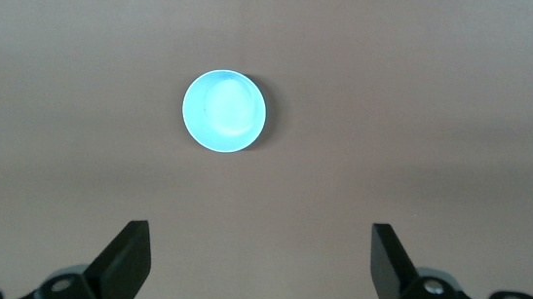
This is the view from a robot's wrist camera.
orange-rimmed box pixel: orange-rimmed box not found
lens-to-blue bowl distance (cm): 57.3
